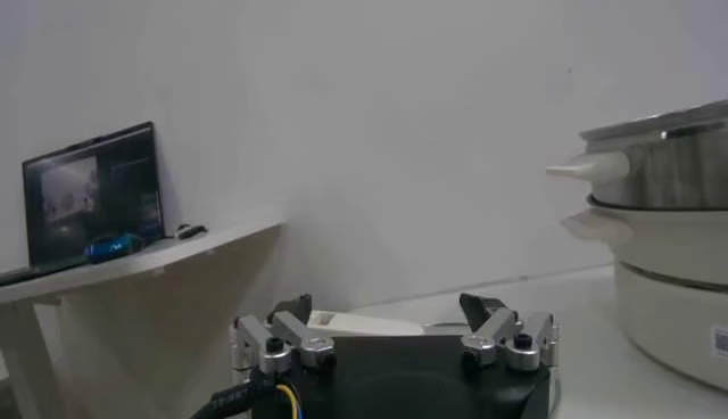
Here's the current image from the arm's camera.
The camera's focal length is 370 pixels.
How far does the spot at (679, 70) lie from the point of view of this shot?
A: 294 mm B: 565 mm
B

How much distance separates the camera from the spot at (471, 29)?
A: 1340 mm B: 622 mm
B

Please determine how far apart the spot at (679, 70) and the spot at (471, 29) are.
A: 661 mm B: 156 mm C: 321 mm
C

